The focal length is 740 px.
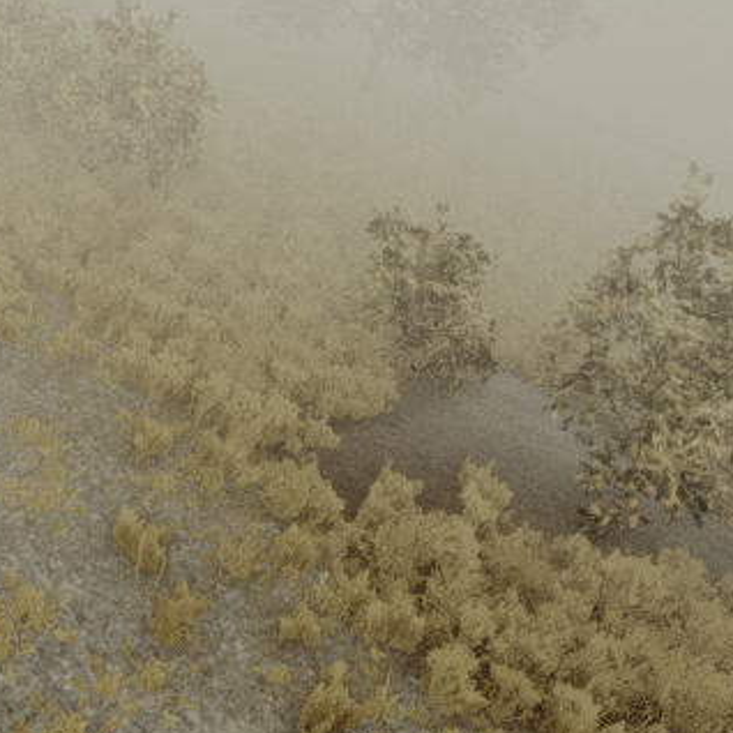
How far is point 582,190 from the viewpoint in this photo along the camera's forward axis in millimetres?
25264

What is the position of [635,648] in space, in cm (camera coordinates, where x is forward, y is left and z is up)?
(706, -222, -243)

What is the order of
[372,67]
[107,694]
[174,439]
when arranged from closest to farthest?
[107,694]
[174,439]
[372,67]

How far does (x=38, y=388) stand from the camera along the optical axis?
7.19 metres

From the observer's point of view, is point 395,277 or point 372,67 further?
point 372,67

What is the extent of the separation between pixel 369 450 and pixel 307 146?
1227 cm

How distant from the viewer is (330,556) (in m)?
7.06

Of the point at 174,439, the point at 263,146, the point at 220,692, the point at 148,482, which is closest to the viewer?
the point at 220,692

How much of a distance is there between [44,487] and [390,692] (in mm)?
3254

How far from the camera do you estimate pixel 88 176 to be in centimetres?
1207

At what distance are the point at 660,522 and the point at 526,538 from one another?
2.39 meters

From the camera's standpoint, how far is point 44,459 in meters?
6.39

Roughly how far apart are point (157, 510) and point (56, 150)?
331 inches

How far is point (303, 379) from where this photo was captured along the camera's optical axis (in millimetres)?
9021

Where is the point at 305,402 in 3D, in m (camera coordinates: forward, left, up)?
(9.35, 0.84, -0.44)

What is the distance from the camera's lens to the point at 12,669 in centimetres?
467

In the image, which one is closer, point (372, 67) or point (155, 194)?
point (155, 194)

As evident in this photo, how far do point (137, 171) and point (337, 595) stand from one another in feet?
29.6

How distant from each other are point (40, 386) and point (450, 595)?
4.49 meters

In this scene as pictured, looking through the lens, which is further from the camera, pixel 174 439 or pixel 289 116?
pixel 289 116

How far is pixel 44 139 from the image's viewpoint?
1311cm

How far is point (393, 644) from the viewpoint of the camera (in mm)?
6334
